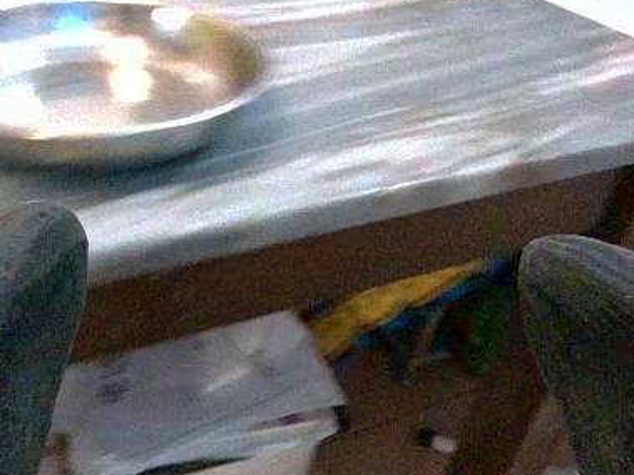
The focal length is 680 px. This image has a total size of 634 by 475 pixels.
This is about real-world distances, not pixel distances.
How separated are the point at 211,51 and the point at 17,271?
0.969ft

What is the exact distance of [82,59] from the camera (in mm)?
338

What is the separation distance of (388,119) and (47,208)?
0.940 ft

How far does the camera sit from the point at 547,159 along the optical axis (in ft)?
1.152

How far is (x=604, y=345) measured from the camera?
83 millimetres

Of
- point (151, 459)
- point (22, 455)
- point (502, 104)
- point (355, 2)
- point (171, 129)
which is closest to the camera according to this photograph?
point (22, 455)

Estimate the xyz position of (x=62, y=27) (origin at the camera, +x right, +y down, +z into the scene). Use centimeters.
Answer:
(-13.3, -11.1, 34.2)

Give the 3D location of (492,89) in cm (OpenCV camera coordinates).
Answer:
(10.6, -9.0, 41.3)

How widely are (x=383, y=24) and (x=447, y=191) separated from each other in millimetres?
211

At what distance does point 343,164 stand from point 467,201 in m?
0.090

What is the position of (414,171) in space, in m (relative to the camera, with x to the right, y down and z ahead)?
(0.045, -0.031, 0.321)

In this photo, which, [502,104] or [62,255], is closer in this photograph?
[62,255]

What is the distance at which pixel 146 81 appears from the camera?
34.1 centimetres

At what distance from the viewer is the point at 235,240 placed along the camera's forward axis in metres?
0.276

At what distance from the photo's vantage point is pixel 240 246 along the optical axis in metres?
0.280

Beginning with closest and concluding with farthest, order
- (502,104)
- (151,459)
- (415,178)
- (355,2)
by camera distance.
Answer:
(415,178) < (502,104) < (355,2) < (151,459)

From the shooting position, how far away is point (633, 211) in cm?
47.3

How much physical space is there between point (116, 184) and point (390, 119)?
15.5 cm

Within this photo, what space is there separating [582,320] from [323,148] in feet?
0.809

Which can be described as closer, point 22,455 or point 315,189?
point 22,455

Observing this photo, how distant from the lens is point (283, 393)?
2.637 ft

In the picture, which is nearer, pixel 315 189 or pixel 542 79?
pixel 315 189

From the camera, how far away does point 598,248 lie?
0.093 meters
